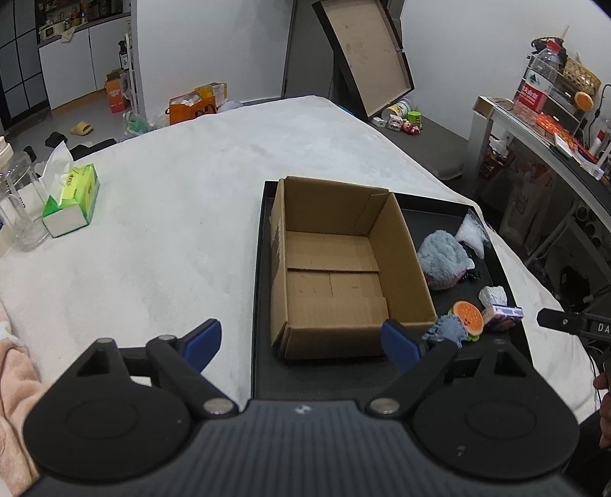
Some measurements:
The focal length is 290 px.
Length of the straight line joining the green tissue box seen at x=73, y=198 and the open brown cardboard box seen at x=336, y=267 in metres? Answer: 0.465 m
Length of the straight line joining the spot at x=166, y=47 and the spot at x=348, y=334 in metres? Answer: 1.589 m
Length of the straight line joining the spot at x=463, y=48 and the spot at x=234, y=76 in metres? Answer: 1.260 m
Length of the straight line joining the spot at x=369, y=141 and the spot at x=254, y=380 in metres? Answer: 0.605 m
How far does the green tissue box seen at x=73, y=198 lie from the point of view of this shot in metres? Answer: 0.373 m
